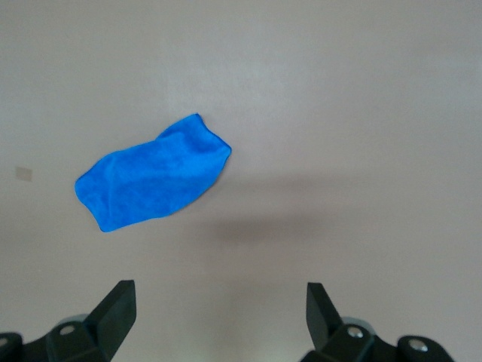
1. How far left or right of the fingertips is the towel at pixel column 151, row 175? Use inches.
6.0in to the left
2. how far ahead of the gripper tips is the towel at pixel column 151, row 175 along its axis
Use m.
0.372m
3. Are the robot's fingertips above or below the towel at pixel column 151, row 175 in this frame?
below
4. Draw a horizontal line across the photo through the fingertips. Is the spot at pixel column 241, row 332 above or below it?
below
